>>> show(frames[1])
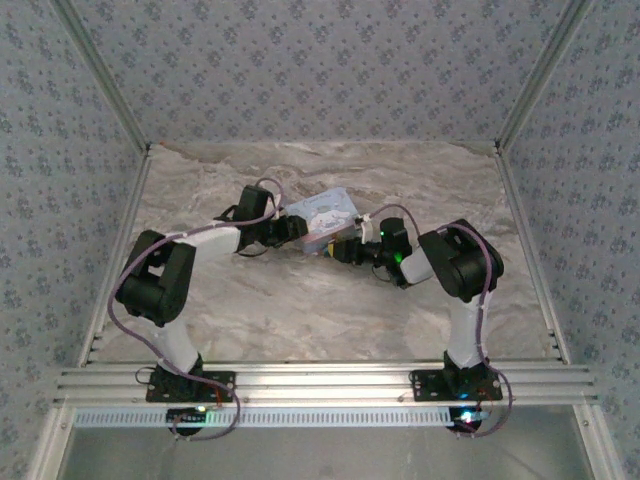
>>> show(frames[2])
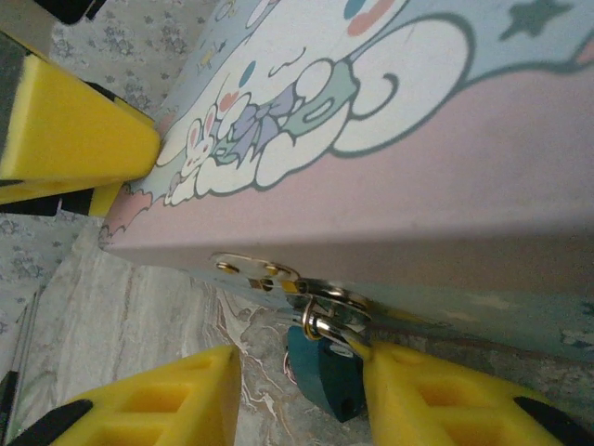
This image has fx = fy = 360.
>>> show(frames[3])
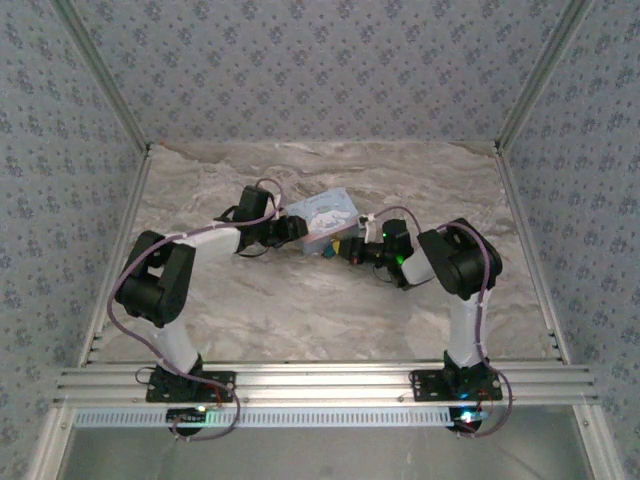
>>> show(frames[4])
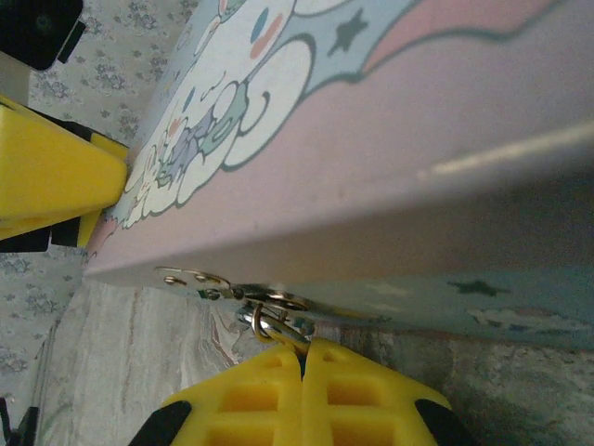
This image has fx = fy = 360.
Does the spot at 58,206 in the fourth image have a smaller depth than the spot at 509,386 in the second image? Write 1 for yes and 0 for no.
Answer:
0
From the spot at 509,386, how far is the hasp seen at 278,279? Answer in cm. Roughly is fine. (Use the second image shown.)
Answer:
5
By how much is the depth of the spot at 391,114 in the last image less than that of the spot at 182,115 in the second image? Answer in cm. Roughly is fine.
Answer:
9
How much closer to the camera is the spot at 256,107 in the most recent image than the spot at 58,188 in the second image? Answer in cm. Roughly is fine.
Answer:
6
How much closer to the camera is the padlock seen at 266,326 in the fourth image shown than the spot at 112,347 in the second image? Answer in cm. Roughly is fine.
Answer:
18
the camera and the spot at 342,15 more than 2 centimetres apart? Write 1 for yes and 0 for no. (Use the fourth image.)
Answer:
1
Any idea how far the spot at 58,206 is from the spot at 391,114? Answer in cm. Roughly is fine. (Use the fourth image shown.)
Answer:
12
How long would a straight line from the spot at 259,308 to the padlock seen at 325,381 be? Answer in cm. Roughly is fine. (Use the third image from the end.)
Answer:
8
